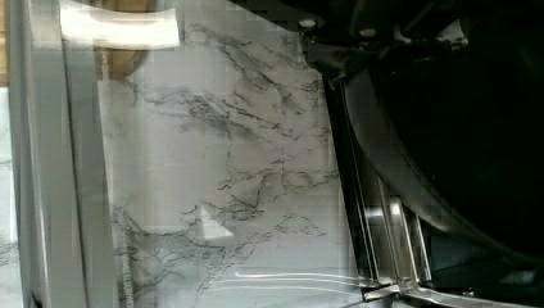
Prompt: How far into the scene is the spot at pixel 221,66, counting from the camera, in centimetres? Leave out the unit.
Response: 26.1

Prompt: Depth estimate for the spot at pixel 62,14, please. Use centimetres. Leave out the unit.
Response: 16.3

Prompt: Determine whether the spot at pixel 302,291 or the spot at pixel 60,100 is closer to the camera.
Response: spot at pixel 60,100

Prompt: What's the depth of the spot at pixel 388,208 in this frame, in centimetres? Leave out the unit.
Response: 23.0

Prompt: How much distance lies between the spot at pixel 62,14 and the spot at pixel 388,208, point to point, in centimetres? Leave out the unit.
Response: 18.9

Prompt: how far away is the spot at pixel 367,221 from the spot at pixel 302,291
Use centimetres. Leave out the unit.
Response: 6.3

